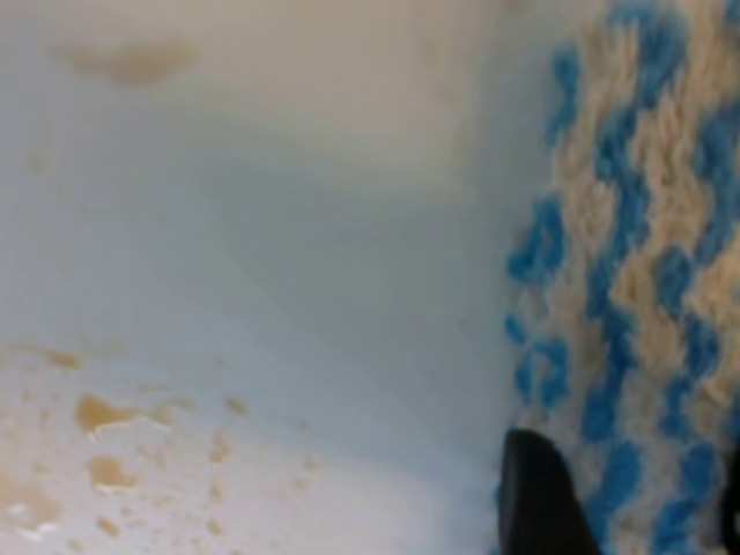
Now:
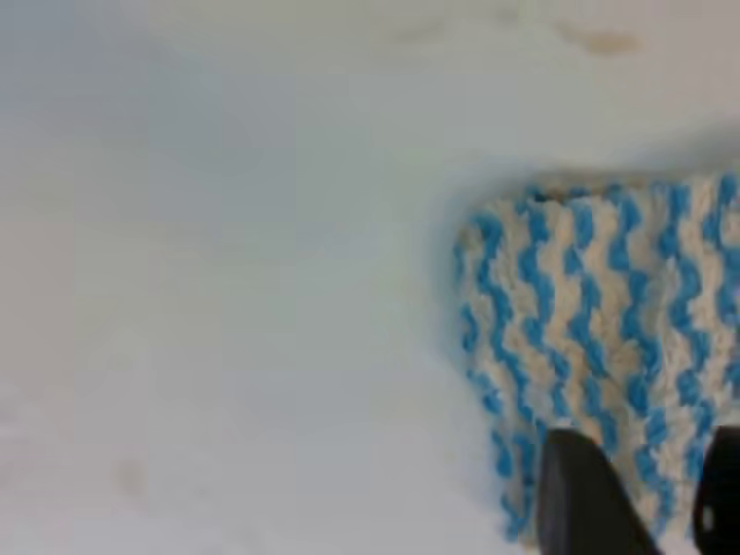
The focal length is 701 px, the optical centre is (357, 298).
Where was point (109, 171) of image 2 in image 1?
out of view
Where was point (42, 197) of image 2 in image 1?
out of view
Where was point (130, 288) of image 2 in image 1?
out of view
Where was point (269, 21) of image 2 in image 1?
out of view
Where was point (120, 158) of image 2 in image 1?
out of view
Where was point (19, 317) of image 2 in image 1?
out of view
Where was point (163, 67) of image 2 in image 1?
out of view
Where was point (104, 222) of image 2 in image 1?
out of view
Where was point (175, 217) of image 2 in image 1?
out of view
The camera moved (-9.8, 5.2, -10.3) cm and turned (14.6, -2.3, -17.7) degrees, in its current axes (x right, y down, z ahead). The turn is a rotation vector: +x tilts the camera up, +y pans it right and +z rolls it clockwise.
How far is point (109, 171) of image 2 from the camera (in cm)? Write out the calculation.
Match in image 1: out of view, so can't triangulate
Depth by eye ≈ 25.9 cm
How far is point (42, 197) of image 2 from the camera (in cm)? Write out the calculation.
Match in image 1: out of view, so can't triangulate
Depth by eye ≈ 26.4 cm
